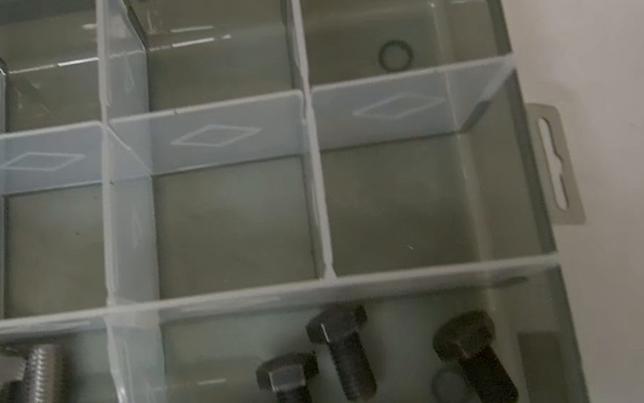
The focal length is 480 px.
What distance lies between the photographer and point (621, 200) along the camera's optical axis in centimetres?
23.1

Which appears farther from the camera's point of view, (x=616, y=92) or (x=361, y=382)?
(x=616, y=92)

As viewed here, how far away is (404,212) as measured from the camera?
22.0 cm

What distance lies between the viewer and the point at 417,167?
8.90 inches

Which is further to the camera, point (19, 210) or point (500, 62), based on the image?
point (19, 210)

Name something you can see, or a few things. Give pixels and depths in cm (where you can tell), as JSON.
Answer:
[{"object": "organizer case", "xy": [570, 395]}, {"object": "black screws", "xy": [343, 363], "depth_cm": 19.0}]

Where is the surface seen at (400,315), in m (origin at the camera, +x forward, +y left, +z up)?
(0.207, -0.031, -0.045)

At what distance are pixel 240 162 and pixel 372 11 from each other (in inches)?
3.66

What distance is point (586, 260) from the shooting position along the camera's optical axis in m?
0.223

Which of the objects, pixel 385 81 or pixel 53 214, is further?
pixel 53 214

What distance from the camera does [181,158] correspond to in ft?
0.670

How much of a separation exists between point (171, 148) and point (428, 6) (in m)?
0.137

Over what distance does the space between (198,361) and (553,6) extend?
0.226m

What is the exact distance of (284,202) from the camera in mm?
217

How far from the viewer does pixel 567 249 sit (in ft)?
0.734

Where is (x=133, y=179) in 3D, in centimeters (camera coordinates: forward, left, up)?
(18.9, 7.8, 0.8)

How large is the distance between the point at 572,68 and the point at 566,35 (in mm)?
16

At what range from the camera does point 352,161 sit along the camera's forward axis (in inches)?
8.84
